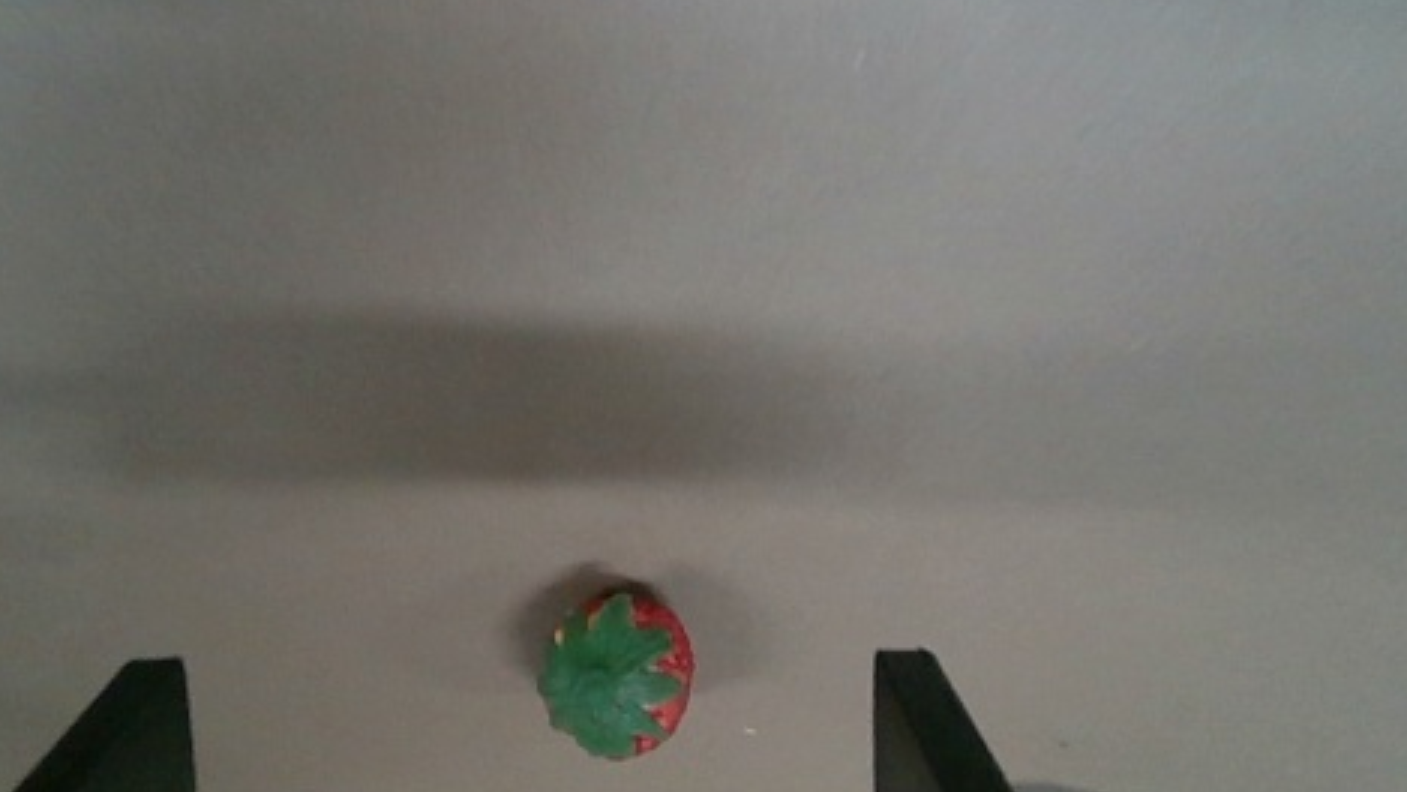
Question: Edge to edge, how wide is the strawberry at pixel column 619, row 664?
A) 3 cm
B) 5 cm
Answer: A) 3 cm

